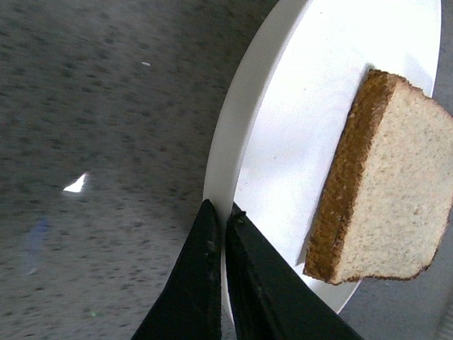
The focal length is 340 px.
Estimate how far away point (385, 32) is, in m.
0.167
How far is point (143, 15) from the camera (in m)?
0.127
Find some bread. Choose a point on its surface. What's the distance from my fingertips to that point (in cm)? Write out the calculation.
Where the fingertips would meet: at (216, 213), depth ≈ 10.2 cm
Bread: at (389, 188), depth ≈ 16.8 cm
Ahead = object depth - fingertip depth = 16.8 - 10.2 = 6.6 cm
Right of the fingertips ≈ 9.2 cm
Down from the fingertips ≈ 0.0 cm
Distance = √(ahead² + right² + down²) = √(6.6² + 9.2² + 0.0²) = 11.3 cm
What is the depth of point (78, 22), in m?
0.116
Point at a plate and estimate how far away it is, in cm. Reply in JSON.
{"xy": [293, 112], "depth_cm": 14.5}
